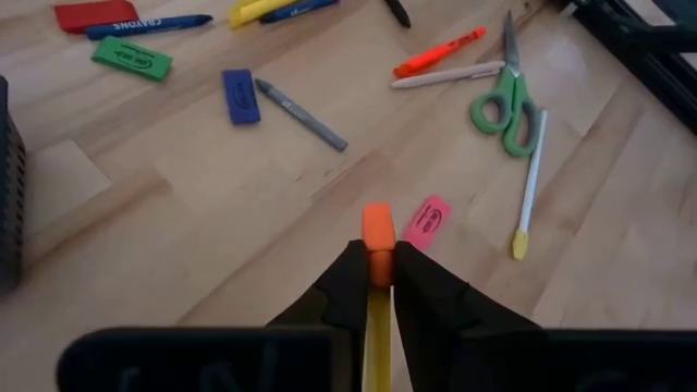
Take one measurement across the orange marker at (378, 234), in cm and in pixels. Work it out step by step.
True span ~ 2.5 cm
Opposite edges: (372, 204), (389, 286)
Span in pixels = sqrt((389 - 372)**2 + (286 - 204)**2) = 84 px
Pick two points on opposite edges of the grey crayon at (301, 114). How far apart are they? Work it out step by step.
True span ~ 8.8 cm
Opposite edges: (255, 79), (344, 148)
Span in pixels = sqrt((344 - 255)**2 + (148 - 79)**2) = 113 px
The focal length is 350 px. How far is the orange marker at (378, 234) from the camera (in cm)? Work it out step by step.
Depth = focal length * true span / span in pixels = 350 * 2.5 / 84 = 10.4 cm
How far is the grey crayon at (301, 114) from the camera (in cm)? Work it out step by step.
Depth = focal length * true span / span in pixels = 350 * 8.8 / 113 = 27.3 cm
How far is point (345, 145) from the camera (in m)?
0.279
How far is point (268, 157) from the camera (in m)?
0.261
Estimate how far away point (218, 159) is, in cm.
24.9
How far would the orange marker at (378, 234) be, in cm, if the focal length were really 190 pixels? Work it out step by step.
Depth = focal length * true span / span in pixels = 190 * 2.5 / 84 = 5.7 cm
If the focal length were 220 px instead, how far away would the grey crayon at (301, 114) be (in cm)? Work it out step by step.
Depth = focal length * true span / span in pixels = 220 * 8.8 / 113 = 17.1 cm
